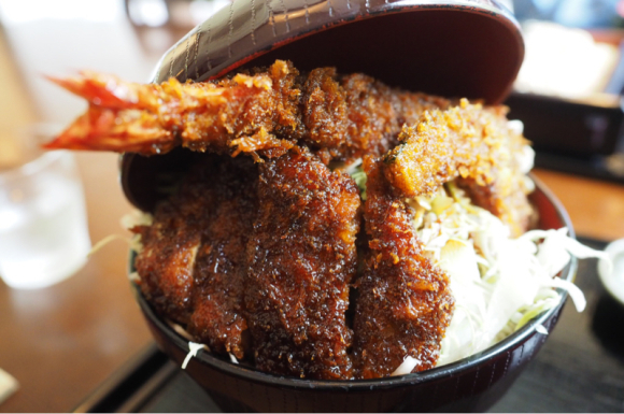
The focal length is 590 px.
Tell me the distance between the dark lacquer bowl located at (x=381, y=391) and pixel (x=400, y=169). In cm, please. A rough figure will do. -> 7cm
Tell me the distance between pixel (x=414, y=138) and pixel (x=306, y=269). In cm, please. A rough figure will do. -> 6cm
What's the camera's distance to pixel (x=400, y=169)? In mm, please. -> 184mm
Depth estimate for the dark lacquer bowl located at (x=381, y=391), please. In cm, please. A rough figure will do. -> 17cm
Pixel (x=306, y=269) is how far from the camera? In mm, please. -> 186mm
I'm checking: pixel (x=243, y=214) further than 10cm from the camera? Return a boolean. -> True
